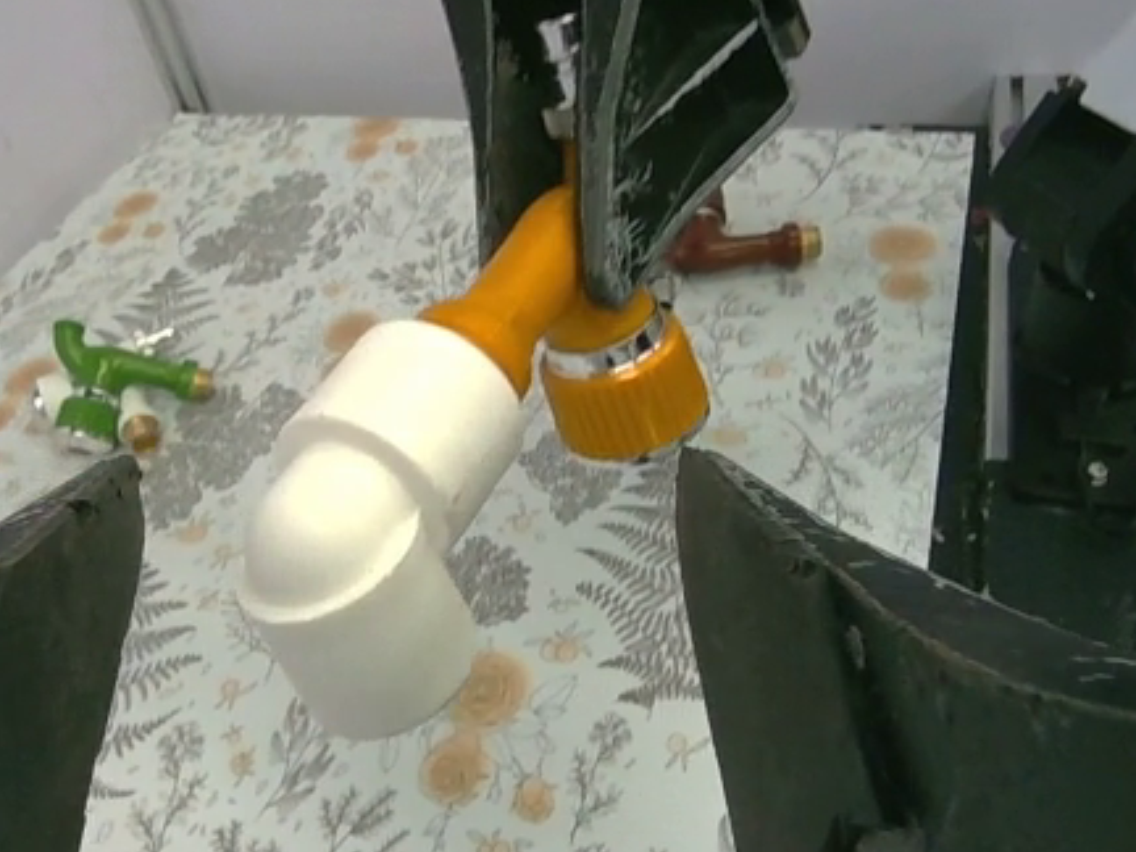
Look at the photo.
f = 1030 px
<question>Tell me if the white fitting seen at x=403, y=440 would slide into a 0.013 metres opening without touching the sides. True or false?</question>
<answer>False.</answer>
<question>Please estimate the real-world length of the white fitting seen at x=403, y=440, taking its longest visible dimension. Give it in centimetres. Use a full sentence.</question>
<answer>The estimate for the length of the white fitting seen at x=403, y=440 is 7.1 centimetres.</answer>
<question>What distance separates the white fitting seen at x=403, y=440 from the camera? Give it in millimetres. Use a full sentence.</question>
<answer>The estimated depth of the white fitting seen at x=403, y=440 from the camera is 167 millimetres.</answer>
